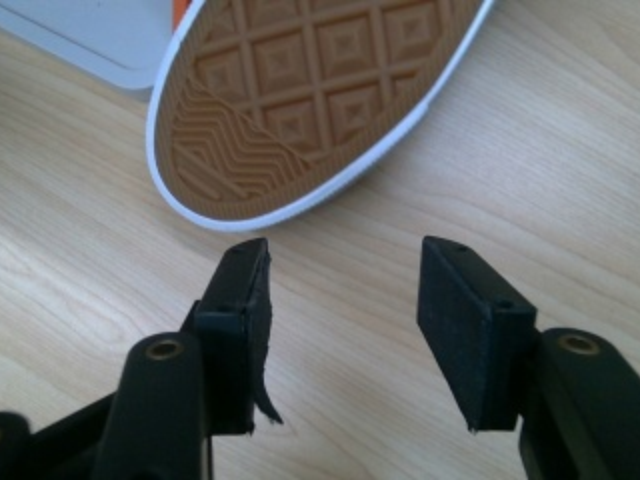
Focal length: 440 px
Question: Camera-to-point at (191,55) range?
(A) 10 centimeters (B) 16 centimeters
Answer: (B)

Question: Please tell me the depth of the white two-level stand @ (89,33) as seen from the camera.
(A) 38 centimeters (B) 11 centimeters (C) 20 centimeters (D) 70 centimeters
Answer: (C)

Question: The point at (117,43) and the point at (485,315): which is further from the camera?
(A) the point at (485,315) (B) the point at (117,43)
Answer: (B)

